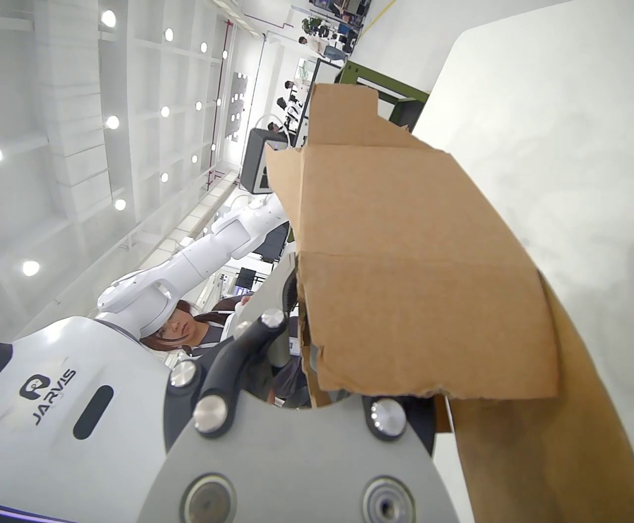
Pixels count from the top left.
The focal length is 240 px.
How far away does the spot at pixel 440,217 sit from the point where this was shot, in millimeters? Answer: 91 mm.
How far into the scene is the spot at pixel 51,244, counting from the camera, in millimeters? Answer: 3661 mm.
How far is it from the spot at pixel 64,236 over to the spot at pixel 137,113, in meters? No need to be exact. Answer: 2.68 m.
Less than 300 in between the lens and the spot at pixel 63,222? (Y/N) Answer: Y.
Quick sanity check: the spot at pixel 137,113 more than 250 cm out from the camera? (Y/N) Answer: Y.
